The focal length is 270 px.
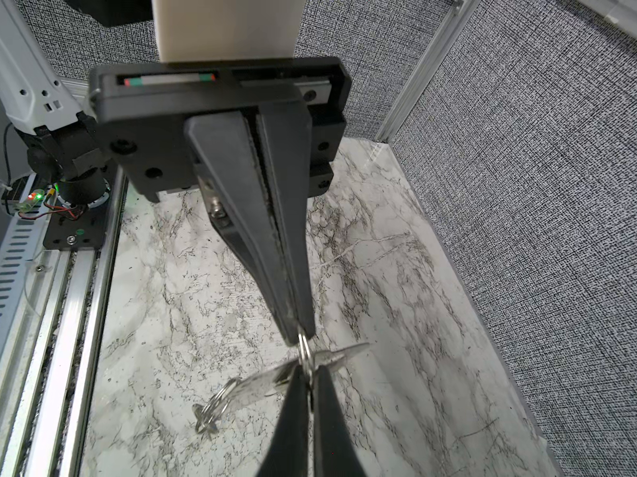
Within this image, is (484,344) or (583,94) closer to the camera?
(583,94)

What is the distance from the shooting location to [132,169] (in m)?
0.103

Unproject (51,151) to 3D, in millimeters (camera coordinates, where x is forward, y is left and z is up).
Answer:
(324, 335, 102)

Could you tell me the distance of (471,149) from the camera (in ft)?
2.188

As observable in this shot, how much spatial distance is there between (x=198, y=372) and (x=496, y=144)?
72.9cm

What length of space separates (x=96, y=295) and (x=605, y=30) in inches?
35.29

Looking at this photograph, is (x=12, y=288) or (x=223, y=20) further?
(x=12, y=288)

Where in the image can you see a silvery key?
(341, 354)

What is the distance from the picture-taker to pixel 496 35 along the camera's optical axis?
23.61 inches

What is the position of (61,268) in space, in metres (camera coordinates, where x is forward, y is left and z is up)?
(0.383, 0.375, -0.041)

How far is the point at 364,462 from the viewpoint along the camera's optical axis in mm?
396

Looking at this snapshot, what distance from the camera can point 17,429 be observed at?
29.4 centimetres

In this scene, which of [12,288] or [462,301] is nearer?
[12,288]

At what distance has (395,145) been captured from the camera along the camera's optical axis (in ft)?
2.951

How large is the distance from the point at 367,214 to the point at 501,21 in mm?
498

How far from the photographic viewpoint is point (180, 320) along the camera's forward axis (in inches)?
15.92

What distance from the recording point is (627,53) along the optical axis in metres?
0.423

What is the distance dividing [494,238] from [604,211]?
188 mm
